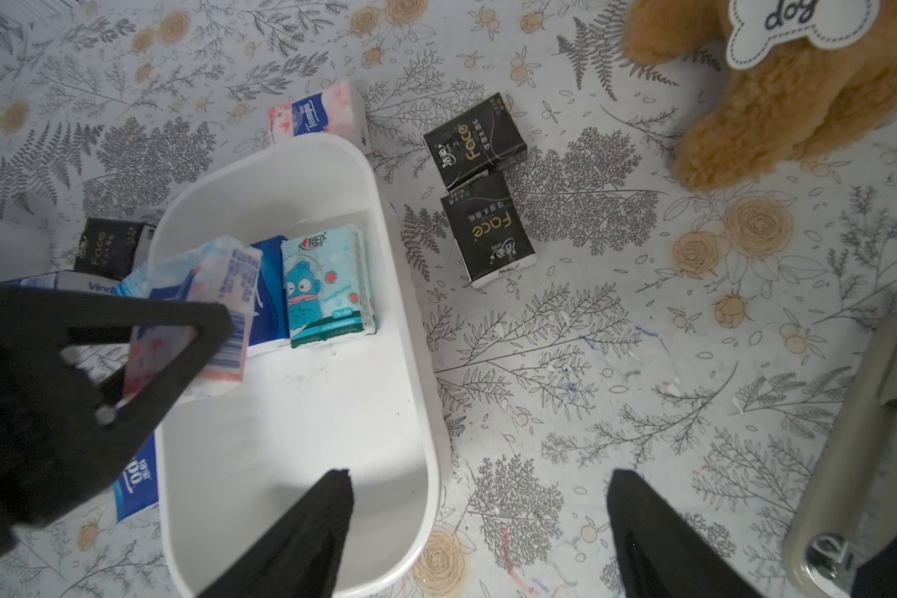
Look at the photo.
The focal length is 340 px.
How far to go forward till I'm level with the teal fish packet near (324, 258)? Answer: 15.5 cm
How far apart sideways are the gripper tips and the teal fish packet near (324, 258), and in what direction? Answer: Left: 10.8 cm
